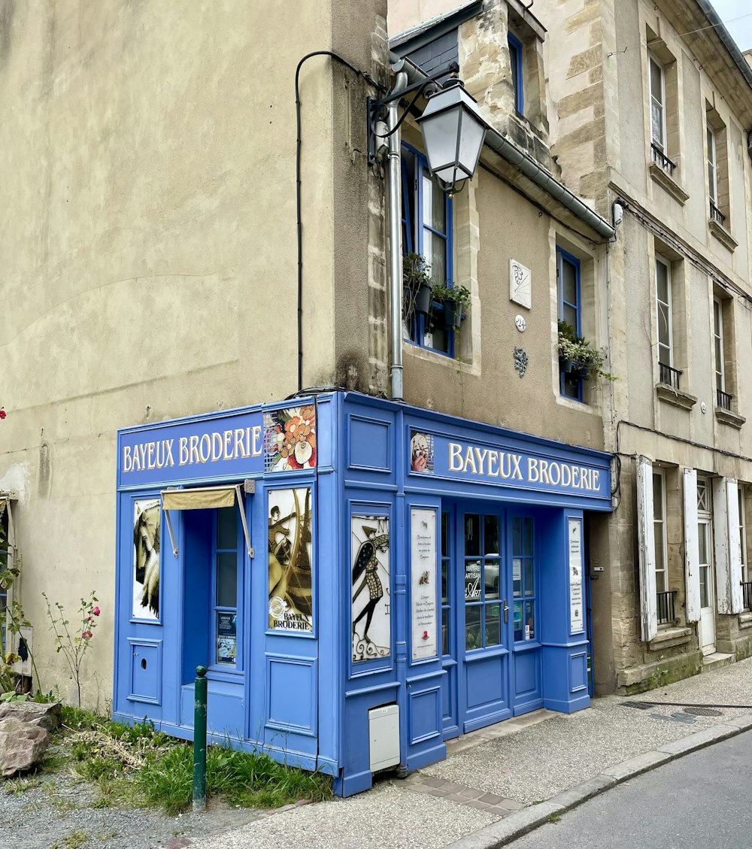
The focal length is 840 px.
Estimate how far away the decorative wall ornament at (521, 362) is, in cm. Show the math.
Edges: (517, 347), (521, 378)
True size ≈ 29.0 cm
Size in the image = sqrt((521 - 517)^2 + (378 - 347)^2) = 31 px
Distance = focal length * true size / size in the image = 840 * 29.0 / 31 = 785.8 cm
